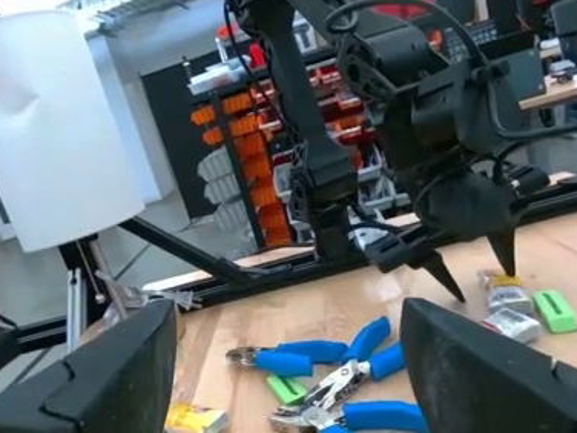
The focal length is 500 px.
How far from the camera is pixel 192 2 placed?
474.5 centimetres

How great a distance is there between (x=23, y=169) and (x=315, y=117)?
35.7cm

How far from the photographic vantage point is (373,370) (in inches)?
16.94

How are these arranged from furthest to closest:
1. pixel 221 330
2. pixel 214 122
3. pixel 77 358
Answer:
pixel 214 122 → pixel 221 330 → pixel 77 358

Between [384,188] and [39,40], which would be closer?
[39,40]

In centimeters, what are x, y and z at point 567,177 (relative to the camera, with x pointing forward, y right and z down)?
(74.7, 39.1, -5.4)

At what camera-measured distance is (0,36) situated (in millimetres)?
484

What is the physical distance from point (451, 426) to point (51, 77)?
1.764 ft

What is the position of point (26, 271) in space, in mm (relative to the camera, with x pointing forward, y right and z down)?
(4119, -2288, 475)

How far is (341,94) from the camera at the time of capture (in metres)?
2.314

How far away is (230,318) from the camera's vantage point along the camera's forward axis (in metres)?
0.642

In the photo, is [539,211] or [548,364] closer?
[548,364]

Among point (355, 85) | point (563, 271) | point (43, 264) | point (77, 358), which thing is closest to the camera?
point (77, 358)

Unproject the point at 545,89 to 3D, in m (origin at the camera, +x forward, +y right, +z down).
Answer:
(2.165, 1.044, -0.516)

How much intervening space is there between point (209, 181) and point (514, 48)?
1645mm

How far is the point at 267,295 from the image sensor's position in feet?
2.240

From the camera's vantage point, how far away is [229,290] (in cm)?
70.2

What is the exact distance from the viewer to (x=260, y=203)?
109.96 inches

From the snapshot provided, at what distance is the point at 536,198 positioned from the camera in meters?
0.704

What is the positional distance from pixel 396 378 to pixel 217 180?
2.523 meters

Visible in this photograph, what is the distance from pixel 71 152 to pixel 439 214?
0.384m

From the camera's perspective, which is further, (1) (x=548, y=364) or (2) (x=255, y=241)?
(2) (x=255, y=241)

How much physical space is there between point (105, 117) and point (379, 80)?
311mm
